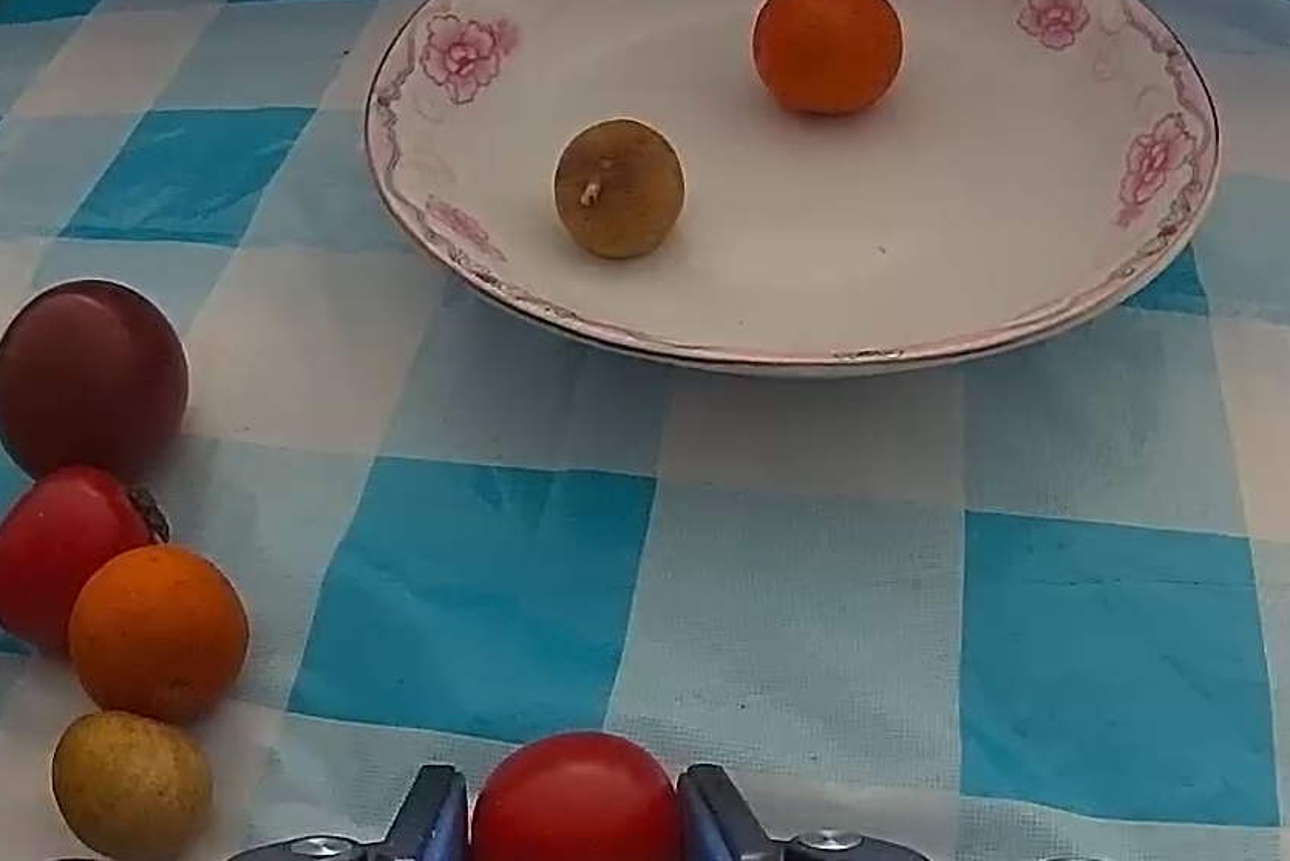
Q1. the move from the tangerine at [827, 45] to the white floral plate at [1116, 292] in camera left/right, up/down, forward/back? I need it in m.
A1. Right 0.036 m, down 0.069 m and back 0.063 m.

Q2. is the brown longan left or right of the white floral plate at [1116, 292] in this picture?
A2. Left.

Q3. In the wrist camera image, does the blue-and-white checked cloth at [1116, 602] need to be moved right or left to be at the red tomato at [572, 827]?
A3. Left.

Q4. To end up at the tangerine, does the red tomato at [572, 827] have to move farther from the camera or closer to it?
A4. Farther.

Q5. Based on the photo, is the brown longan narrow enough to grip with fingers that open to 0.045 m? Reply YES or NO.
A5. YES.

Q6. Would carrying the red tomato at [572, 827] to the brown longan move it farther from the camera or closer to the camera?
A6. Farther.

Q7. In the image, should the red tomato at [572, 827] move up or down to reach the white floral plate at [1116, 292]?
A7. Up.

Q8. Quick one: in the image, is the brown longan down or up from the tangerine?
A8. Down.

